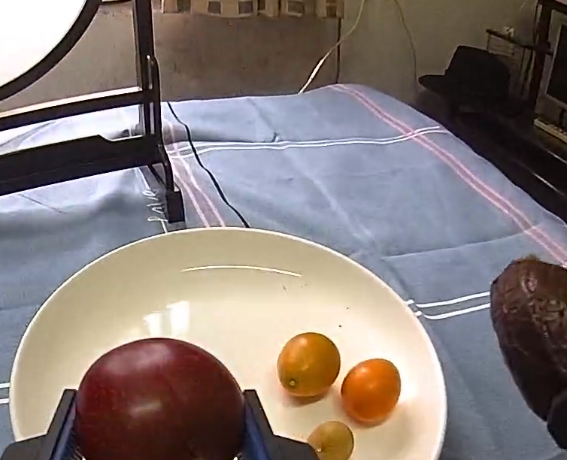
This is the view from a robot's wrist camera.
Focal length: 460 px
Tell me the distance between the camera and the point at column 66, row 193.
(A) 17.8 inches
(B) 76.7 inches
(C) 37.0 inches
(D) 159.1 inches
A
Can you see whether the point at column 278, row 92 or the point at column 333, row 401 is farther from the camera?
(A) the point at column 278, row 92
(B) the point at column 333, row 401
A
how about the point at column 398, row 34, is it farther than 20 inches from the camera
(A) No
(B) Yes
B
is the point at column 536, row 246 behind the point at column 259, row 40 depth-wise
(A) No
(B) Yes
A
